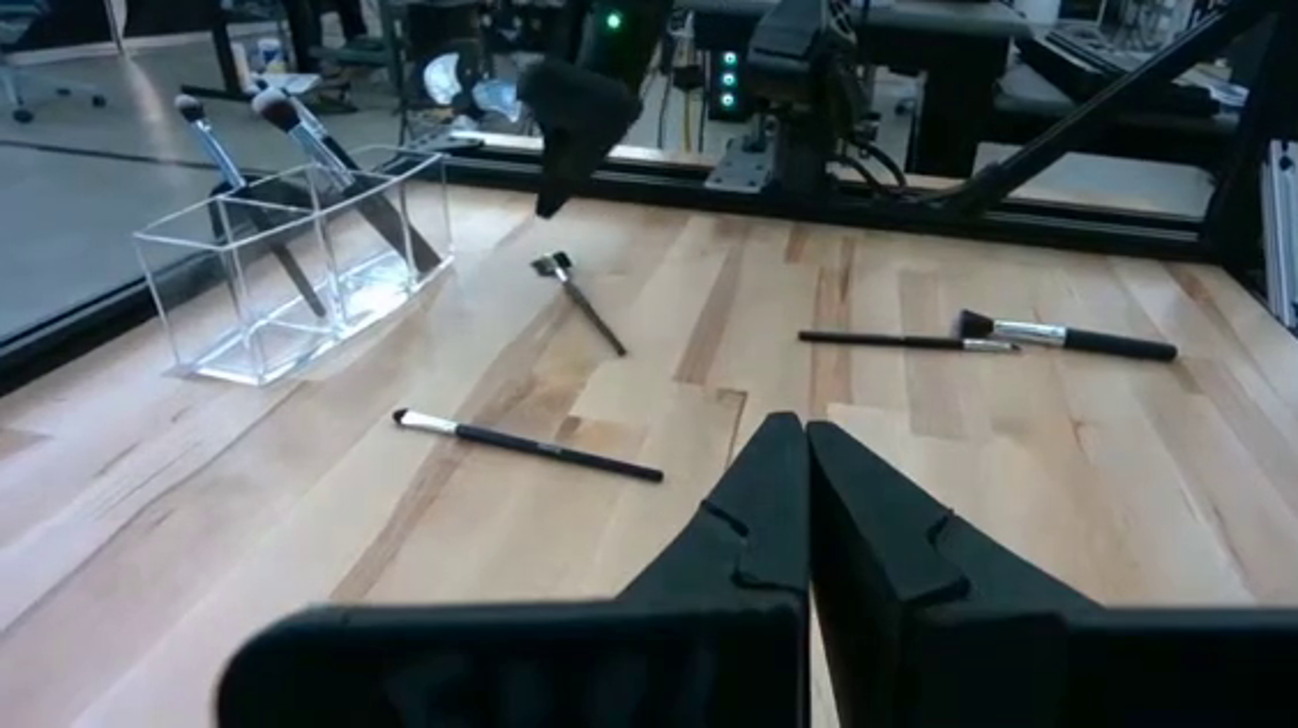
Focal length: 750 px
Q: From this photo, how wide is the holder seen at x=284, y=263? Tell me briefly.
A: 0.110 metres wide.
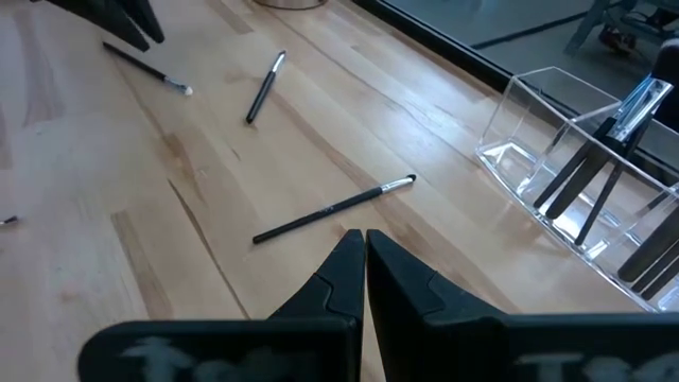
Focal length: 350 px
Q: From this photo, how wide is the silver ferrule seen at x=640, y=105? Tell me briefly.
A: 0.021 metres wide.
